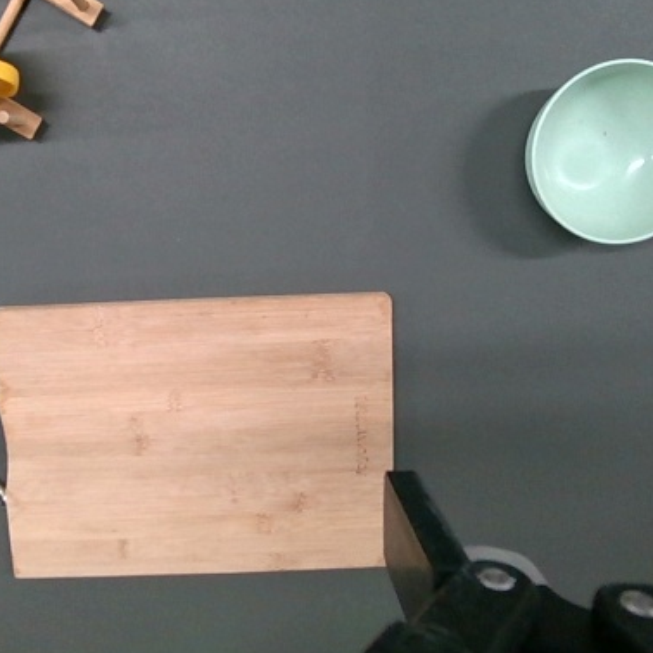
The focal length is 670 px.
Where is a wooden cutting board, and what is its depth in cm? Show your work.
Position in the image: (196, 436)
Opposite edges: (6, 443), (391, 429)
Apparent size = sqrt((391 - 6)**2 + (443 - 429)**2) = 385 px
True size ~ 32.5 cm
Distance = focal length * true size / apparent size = 670 * 32.5 / 385 = 56.6 cm
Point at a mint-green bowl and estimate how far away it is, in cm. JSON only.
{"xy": [621, 144], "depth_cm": 53.4}
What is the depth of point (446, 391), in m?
0.569
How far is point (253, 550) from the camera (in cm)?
57.5
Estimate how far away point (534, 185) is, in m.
0.504
